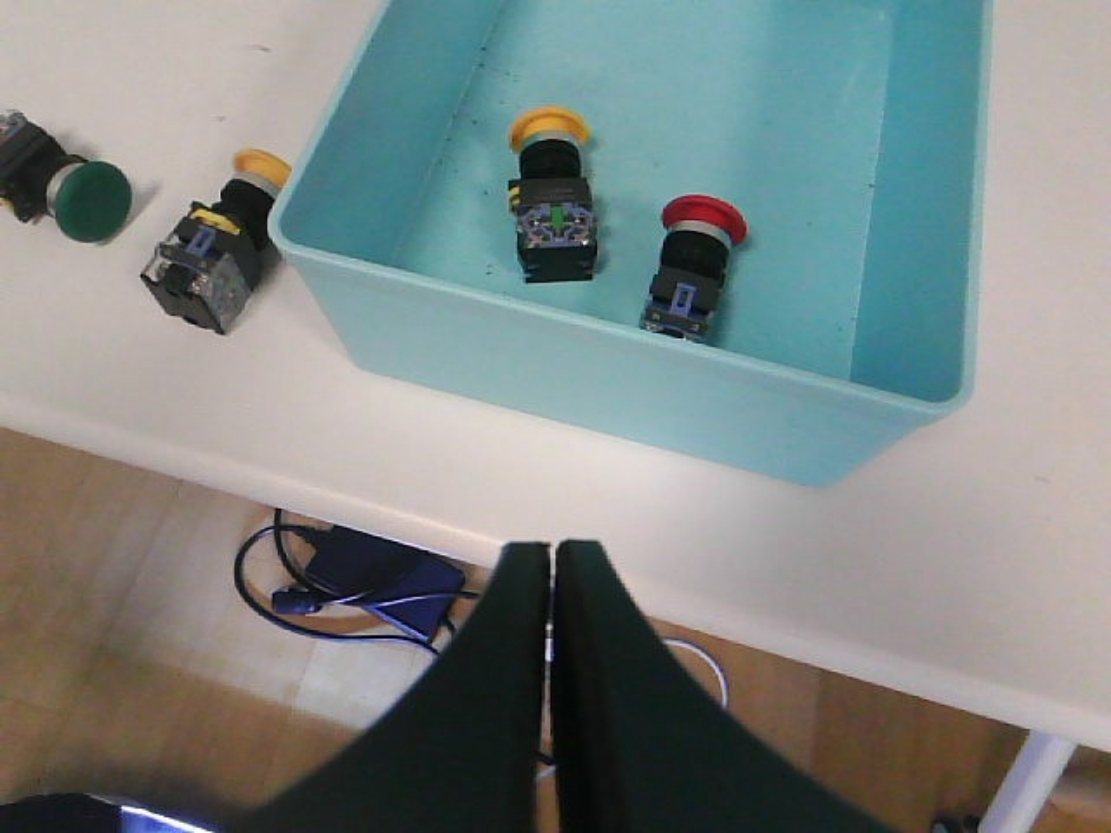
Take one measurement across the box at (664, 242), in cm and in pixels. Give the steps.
True size ≈ 24.0 cm
Edges: (276, 242), (976, 242)
Apparent size = 976 - 276 = 700 px
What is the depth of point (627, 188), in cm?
42.6
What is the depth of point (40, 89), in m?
0.453
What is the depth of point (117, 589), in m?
1.066
